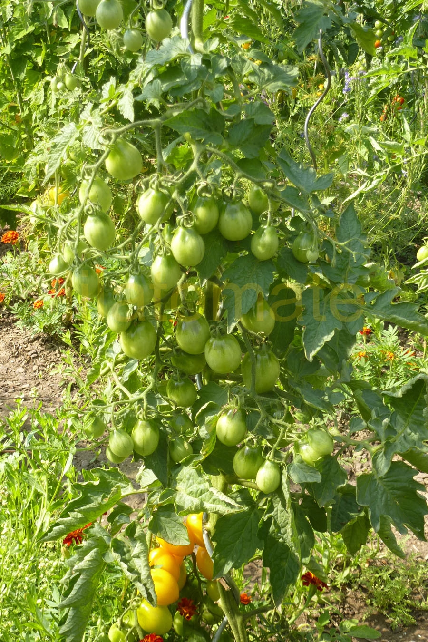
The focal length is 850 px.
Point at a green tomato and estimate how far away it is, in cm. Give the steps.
Position in the image: (261, 371)
Edges: (260, 393), (262, 350)
Size in the image = sqrt((262 - 260)**2 + (393 - 350)**2) = 43 px
True size ~ 5.2 cm
Depth = focal length * true size / size in the image = 850 * 5.2 / 43 = 102.8 cm
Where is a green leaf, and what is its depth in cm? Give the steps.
Position in the image: (91, 500)
Edges: (42, 541), (123, 473)
Size in the image = sqrt((123 - 42)**2 + (541 - 473)**2) = 106 px
True size ~ 12.7 cm
Depth = focal length * true size / size in the image = 850 * 12.7 / 106 = 101.8 cm
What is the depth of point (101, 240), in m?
0.954
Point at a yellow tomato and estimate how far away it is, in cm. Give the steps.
Position in the image: (177, 547)
Edges: (160, 545), (192, 549)
Size in the image = sqrt((192 - 160)**2 + (549 - 545)**2) = 32 px
True size ~ 4.7 cm
Depth = focal length * true size / size in the image = 850 * 4.7 / 32 = 124.8 cm
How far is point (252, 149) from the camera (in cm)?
95.1
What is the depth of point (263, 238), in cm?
93.1
